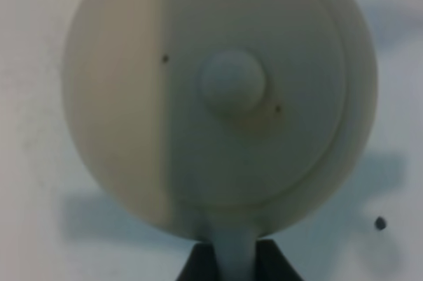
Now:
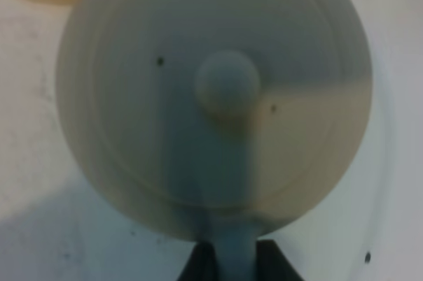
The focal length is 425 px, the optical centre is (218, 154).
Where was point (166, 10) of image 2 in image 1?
out of view
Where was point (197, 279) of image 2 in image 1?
on the gripper
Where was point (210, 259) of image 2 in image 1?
on the gripper
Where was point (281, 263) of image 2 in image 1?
on the gripper
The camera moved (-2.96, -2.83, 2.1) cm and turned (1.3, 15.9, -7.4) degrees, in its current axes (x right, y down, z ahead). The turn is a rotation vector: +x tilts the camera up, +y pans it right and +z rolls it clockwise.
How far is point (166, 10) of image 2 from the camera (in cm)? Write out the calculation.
Match in image 1: out of view, so can't triangulate
Estimated depth ≈ 16.1 cm
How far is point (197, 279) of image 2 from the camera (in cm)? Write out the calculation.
Match in image 1: it moves with the camera, so can't triangulate
Estimated depth ≈ 9.4 cm
